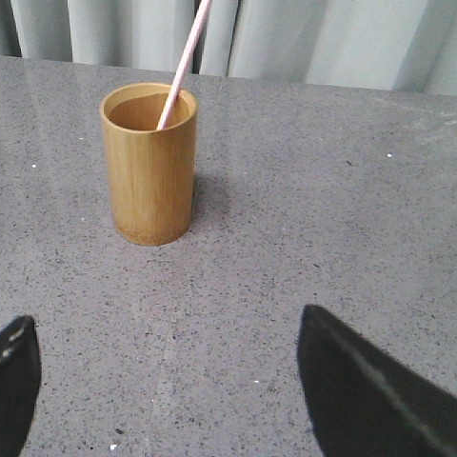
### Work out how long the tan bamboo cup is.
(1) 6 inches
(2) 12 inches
(1)

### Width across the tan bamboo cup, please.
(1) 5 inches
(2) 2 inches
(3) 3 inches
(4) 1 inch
(3)

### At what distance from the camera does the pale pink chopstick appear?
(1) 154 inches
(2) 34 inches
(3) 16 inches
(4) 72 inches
(3)

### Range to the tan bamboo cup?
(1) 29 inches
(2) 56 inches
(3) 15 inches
(3)

